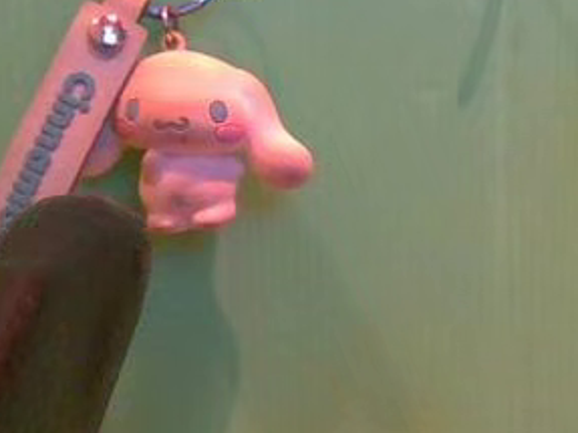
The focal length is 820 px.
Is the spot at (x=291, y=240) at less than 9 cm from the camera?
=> No.
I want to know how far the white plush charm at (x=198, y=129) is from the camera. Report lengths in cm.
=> 16.7
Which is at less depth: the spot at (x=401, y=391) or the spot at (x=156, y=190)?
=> spot at (x=156, y=190)
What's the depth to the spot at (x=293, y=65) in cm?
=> 19.0
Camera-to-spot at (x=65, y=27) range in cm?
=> 17.7
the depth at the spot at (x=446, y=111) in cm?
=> 20.0
